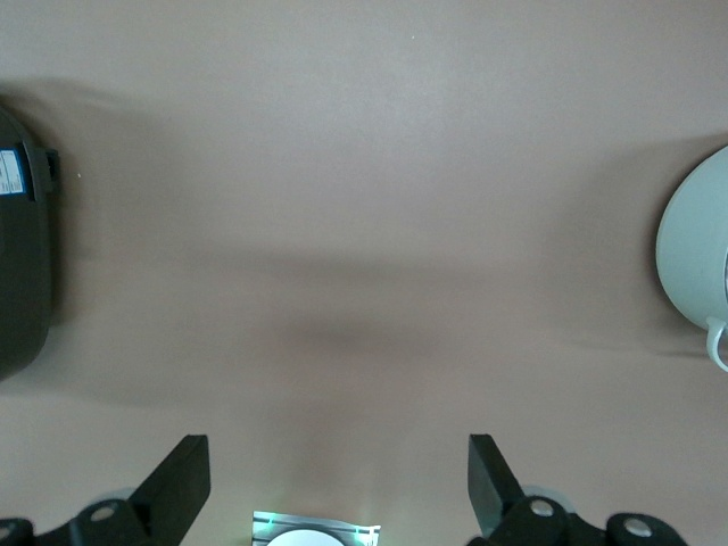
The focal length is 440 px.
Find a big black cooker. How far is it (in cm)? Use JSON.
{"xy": [21, 286], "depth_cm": 50.0}
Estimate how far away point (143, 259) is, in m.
0.573
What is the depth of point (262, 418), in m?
0.636
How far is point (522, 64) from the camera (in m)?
0.498
